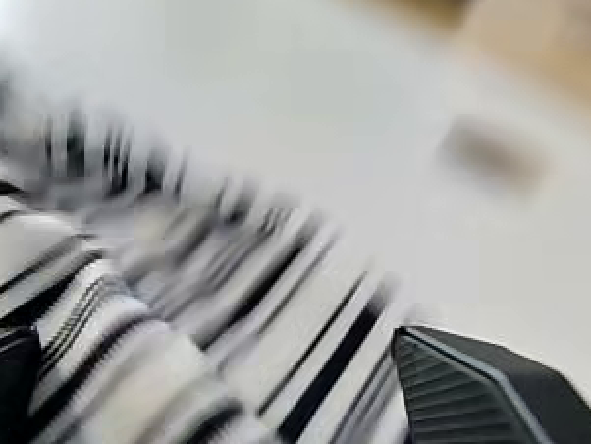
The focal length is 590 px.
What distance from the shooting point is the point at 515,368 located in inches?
2.93

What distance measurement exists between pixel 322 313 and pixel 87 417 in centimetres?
7.2

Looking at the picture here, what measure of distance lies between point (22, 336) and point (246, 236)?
8.5 centimetres

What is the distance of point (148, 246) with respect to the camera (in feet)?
0.476

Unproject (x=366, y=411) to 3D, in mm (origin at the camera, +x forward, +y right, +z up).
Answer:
(122, 15, -39)

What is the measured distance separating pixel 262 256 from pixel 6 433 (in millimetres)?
90

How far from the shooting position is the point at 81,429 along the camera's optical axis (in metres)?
0.087

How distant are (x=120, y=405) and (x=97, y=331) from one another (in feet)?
0.049

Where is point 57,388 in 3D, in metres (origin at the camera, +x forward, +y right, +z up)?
(0.091, -0.039, -0.027)

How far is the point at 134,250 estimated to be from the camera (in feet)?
0.465

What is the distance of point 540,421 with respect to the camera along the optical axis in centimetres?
6.4

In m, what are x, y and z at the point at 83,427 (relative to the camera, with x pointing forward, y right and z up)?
(0.088, -0.033, -0.032)

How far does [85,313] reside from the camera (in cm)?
10.2

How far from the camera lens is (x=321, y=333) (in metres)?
0.142

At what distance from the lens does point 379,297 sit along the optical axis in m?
0.163

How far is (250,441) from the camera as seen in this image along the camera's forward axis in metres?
0.094
